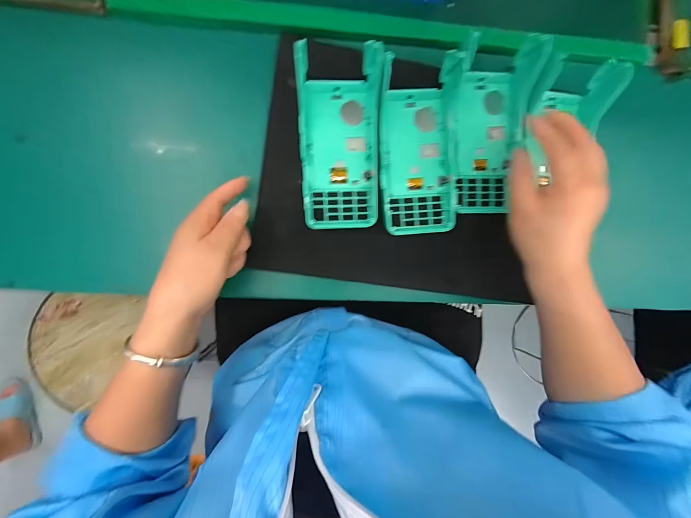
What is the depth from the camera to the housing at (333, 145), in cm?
30.5
